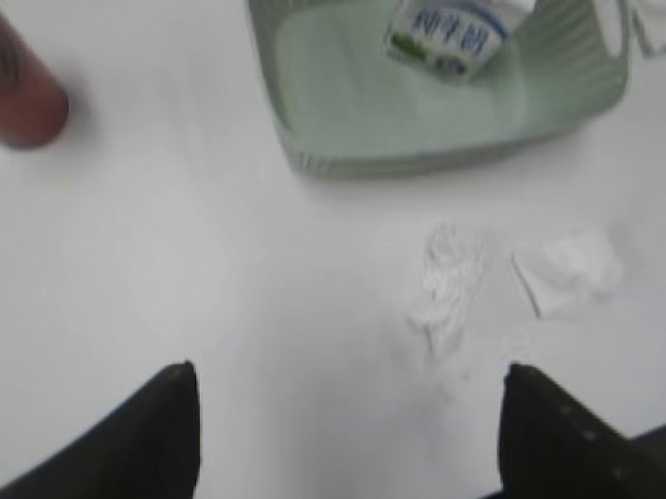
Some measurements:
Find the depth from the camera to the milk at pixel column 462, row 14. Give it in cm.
Around 35.5 cm.
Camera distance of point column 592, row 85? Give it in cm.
Around 37.8 cm.
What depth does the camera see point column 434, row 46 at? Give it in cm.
Around 39.3 cm.
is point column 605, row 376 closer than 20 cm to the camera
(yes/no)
No.
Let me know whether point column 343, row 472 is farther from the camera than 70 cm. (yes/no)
No.
